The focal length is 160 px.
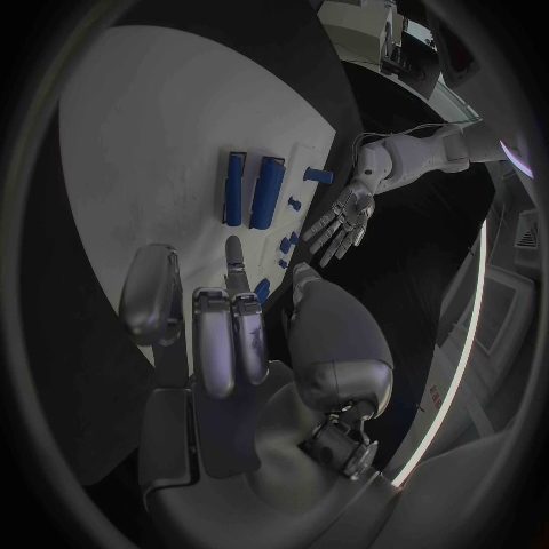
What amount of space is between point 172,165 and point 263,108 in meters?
0.107

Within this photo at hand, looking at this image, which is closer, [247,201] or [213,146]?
[213,146]

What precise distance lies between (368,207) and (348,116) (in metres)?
0.225

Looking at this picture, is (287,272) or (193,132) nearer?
(193,132)

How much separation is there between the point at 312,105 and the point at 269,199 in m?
0.158

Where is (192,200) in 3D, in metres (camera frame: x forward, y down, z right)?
(0.128, -0.055, -0.074)

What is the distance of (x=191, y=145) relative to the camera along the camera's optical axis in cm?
9.9

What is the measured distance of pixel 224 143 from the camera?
121mm

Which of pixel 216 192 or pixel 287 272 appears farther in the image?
pixel 287 272

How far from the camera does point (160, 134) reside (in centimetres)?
7.5

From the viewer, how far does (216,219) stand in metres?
0.167

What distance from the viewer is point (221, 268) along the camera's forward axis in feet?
0.698

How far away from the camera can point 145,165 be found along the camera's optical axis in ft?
0.255

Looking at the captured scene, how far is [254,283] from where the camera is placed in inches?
13.35

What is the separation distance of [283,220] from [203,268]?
180 mm

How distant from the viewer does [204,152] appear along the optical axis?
11.1 cm

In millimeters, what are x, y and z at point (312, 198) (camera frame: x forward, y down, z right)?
(388, -163, 113)
